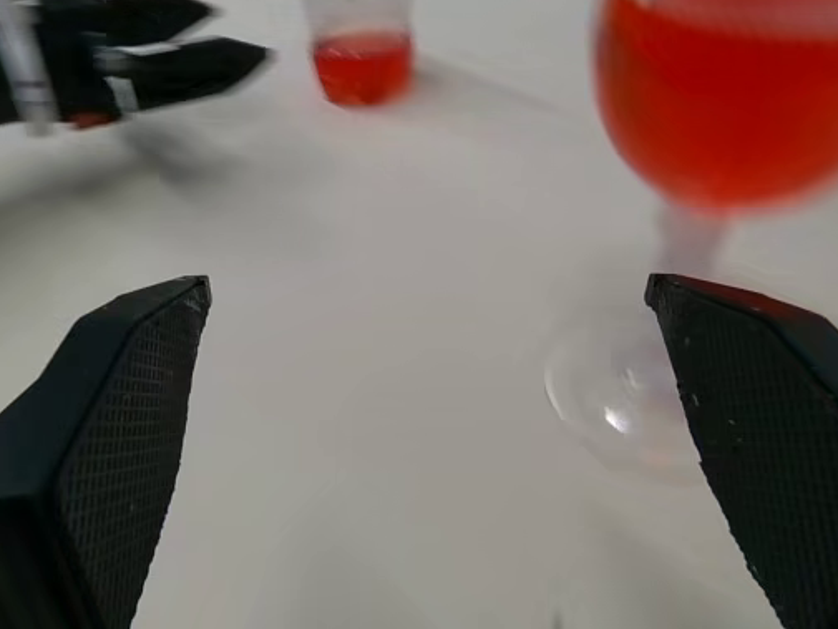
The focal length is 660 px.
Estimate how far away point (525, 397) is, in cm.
23.3
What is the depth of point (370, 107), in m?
0.41
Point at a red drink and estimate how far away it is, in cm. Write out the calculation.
Position in the image: (365, 67)
Opposite edges: (317, 68), (410, 68)
Size in the image = 410 - 317 = 93 px
Physical size: about 5.5 cm
Distance from the camera = focal length * physical size / size in the image = 660 * 5.5 / 93 = 39.0 cm
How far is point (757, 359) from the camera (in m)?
0.08
